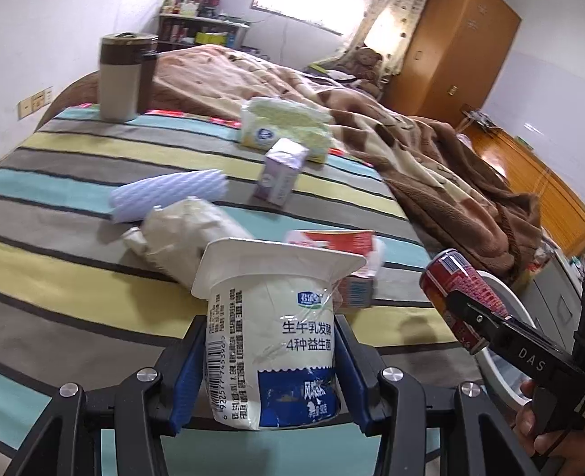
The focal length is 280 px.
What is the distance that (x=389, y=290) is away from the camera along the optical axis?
0.875 feet

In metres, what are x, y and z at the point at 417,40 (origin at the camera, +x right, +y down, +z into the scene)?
(1.167, -1.792, 1.851)

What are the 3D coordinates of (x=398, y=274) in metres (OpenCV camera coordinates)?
(0.119, 0.039, 0.292)

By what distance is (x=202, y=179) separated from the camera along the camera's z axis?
0.241m

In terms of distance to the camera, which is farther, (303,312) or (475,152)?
(475,152)

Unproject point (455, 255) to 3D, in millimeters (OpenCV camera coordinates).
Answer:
(145, 14, 214)

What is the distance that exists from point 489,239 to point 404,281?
62.8 cm

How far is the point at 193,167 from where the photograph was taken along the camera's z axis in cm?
29.9

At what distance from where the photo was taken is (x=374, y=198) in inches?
16.02

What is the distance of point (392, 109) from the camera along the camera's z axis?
218.8cm

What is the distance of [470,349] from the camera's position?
0.576ft

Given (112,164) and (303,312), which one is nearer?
(303,312)

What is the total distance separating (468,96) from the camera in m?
1.665

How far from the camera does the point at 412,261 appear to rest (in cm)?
32.2

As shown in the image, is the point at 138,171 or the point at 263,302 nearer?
the point at 263,302

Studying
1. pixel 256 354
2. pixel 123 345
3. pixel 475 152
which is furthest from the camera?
pixel 475 152

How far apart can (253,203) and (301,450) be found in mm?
232

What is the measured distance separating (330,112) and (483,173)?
0.750 m

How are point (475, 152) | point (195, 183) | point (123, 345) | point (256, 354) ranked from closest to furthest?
point (256, 354)
point (123, 345)
point (195, 183)
point (475, 152)

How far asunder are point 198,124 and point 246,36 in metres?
2.437

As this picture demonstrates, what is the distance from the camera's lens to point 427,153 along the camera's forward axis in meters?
1.052

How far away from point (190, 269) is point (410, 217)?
1.820ft

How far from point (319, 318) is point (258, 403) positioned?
0.036 metres
